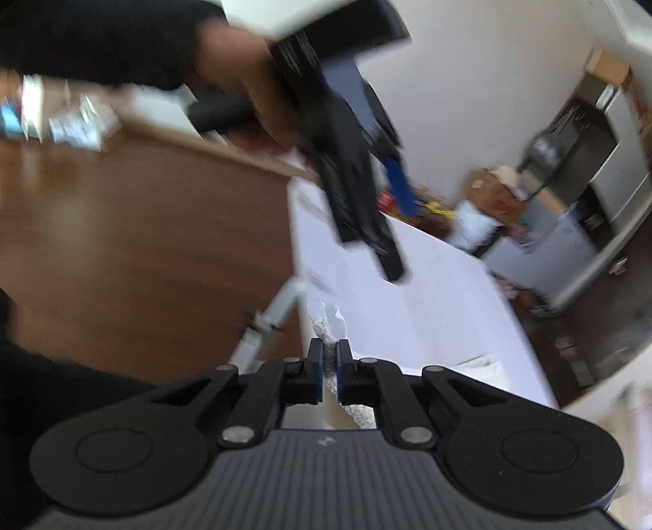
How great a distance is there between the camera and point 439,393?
74 mm

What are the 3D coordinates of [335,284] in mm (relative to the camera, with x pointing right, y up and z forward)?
(8, -7, 269)

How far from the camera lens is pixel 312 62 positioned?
0.136 metres

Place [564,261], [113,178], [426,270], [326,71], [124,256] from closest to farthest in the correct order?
[326,71]
[426,270]
[124,256]
[113,178]
[564,261]

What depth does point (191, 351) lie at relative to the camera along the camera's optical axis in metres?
0.846

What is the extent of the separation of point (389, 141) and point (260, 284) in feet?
3.305

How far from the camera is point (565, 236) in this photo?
75.88 inches

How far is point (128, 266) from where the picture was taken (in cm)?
90.1

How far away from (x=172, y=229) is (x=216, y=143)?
0.745 m

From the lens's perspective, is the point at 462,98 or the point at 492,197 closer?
the point at 462,98

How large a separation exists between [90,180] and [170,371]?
3.326 ft

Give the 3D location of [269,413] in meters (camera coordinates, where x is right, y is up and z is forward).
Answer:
(-0.013, -0.032, 0.065)

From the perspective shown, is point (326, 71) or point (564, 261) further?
point (564, 261)

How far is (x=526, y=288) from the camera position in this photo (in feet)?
7.823

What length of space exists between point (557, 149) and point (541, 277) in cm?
121.9

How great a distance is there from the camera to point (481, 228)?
5.931 feet

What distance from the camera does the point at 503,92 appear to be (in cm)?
139.6

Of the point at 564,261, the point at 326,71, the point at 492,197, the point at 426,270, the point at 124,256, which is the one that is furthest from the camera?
the point at 564,261

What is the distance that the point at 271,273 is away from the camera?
122.5cm

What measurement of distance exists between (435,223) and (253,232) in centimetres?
108.6

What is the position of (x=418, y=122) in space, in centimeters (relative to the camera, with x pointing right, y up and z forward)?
(52.9, 89.8, 154.1)

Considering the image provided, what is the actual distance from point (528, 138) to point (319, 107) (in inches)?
89.49

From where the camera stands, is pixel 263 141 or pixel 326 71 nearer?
pixel 326 71
